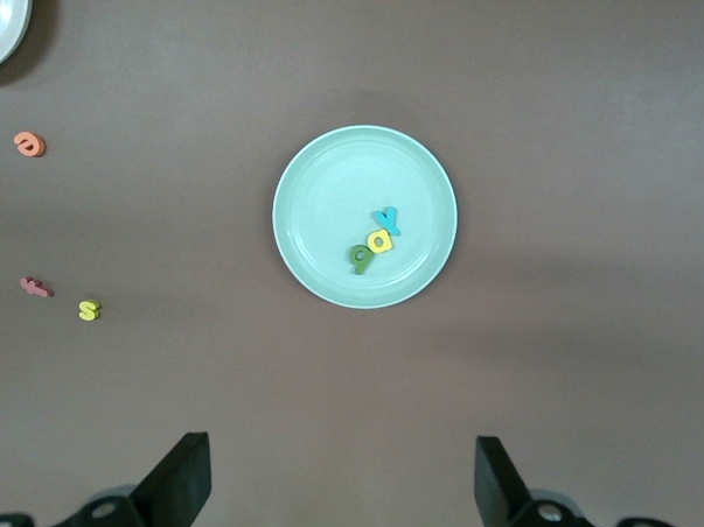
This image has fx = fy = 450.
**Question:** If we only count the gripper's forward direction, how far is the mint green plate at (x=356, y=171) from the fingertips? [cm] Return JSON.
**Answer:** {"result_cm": 34.8}

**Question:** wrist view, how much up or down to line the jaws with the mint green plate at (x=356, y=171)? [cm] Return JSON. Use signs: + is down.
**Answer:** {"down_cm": -14.0}

